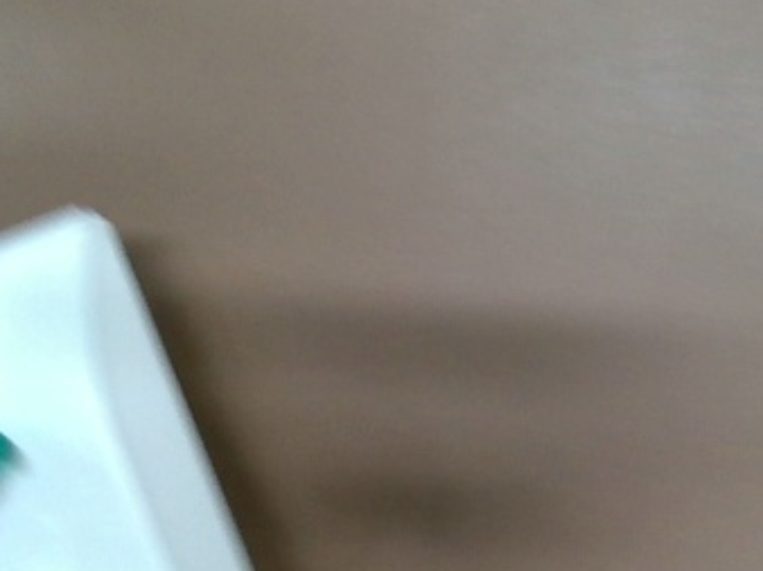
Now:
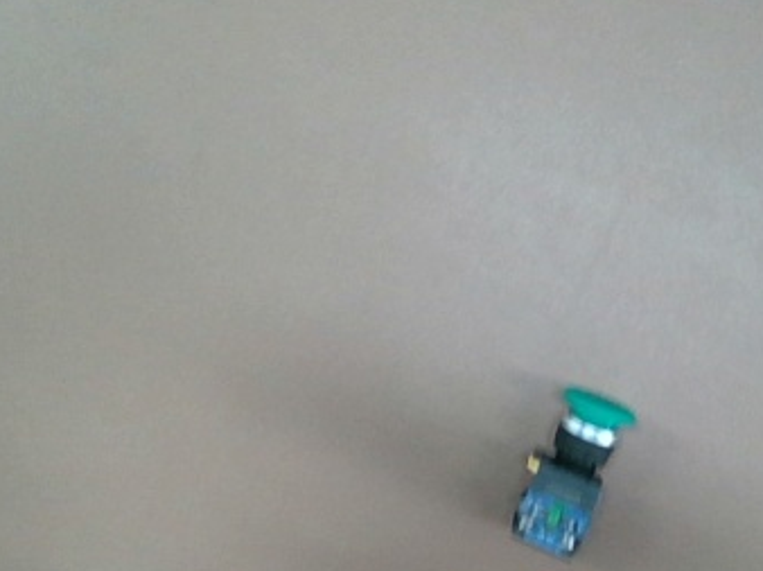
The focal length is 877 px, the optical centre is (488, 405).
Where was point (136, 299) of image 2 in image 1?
[691, 299]
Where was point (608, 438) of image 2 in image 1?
out of view
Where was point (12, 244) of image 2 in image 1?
[532, 287]
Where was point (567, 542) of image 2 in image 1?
out of view
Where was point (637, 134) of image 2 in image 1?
out of view
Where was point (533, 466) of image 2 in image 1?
out of view
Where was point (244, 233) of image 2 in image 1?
out of view
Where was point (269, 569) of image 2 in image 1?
out of view
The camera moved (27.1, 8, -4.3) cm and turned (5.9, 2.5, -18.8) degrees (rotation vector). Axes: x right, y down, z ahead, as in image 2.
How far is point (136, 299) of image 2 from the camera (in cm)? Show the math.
Same point in image 1: (691, 299)
Lens distortion: small
Without the rotation = (691, 299) rotated by (-5.9, -2.5, 18.8) degrees = (659, 453)
Parallax in x = 659 - 136 = 523 px
Pixels from centre = 659 - 488 = 171 px
Depth = (focal length × move right - pixels from centre × move ahead) / parallax = (877 × 27.1 - 171 × (-4.3)) / 523 = (23766.7 - (-735.3)) / 523 = 24502 / 523 = 46.8 cm
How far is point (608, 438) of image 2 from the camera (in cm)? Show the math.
Same point in image 1: out of view, so can't triangulate
Estimated depth ≈ 42.1 cm
